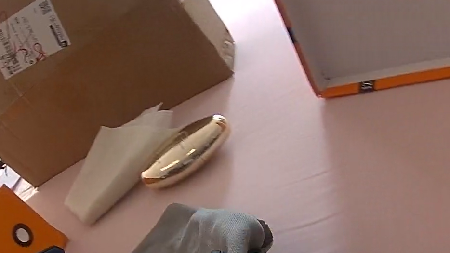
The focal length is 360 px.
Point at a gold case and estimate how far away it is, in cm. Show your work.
Position in the image: (190, 151)
Endpoints: (154, 188), (224, 117)
Apparent size = √((224 - 154)² + (188 - 117)²) = 100 px
Actual size ≈ 9.8 cm
Distance = focal length · actual size / apparent size = 360 · 9.8 / 100 = 35.3 cm
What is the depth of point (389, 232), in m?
0.203
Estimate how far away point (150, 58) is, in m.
0.435
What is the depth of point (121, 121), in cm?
50.4
